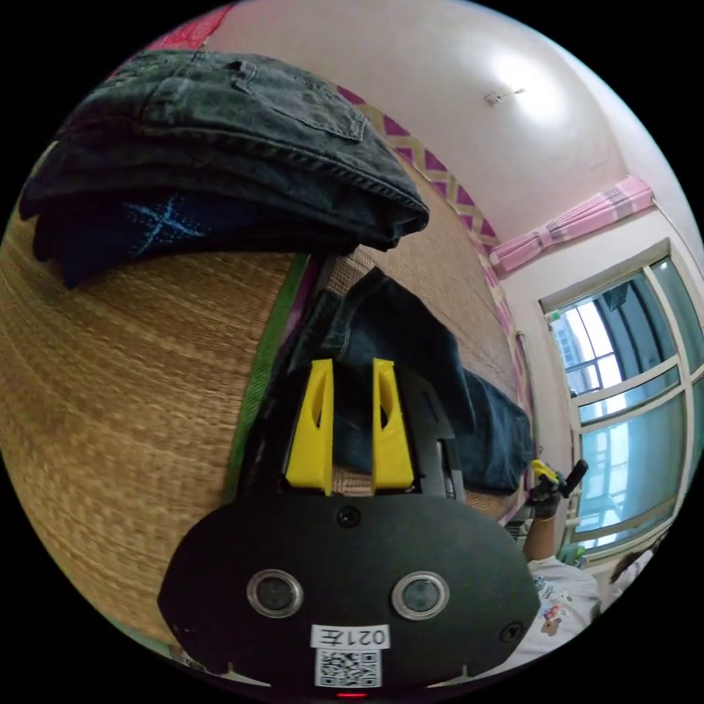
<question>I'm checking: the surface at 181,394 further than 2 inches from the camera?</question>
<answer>Yes.</answer>
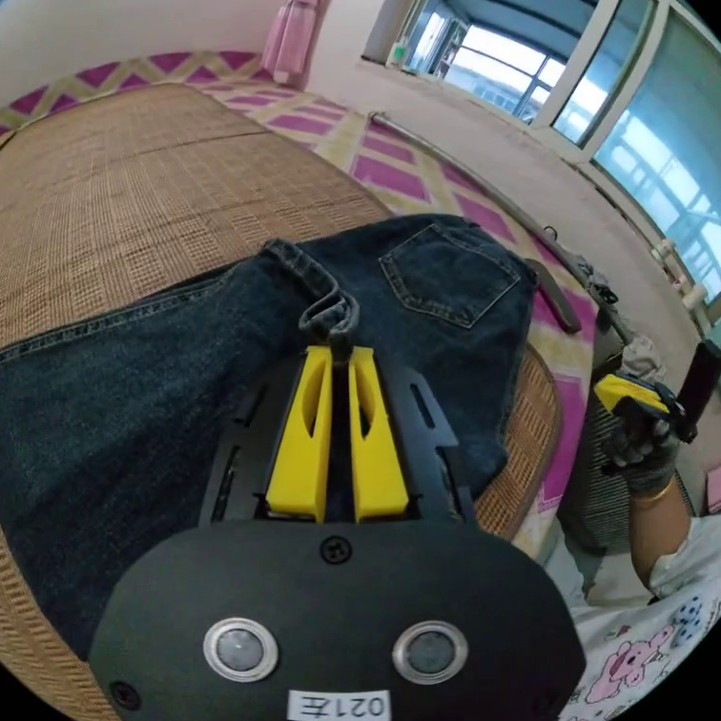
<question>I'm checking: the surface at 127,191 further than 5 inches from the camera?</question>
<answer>Yes.</answer>
